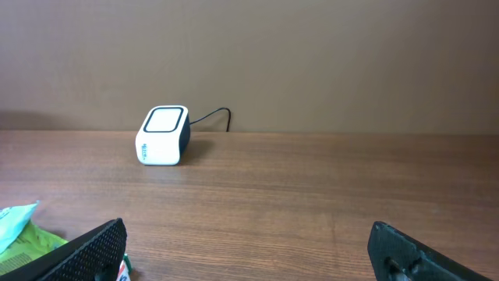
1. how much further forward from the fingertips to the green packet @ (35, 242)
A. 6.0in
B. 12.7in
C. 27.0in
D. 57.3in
A
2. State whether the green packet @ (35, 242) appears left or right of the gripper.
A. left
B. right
A
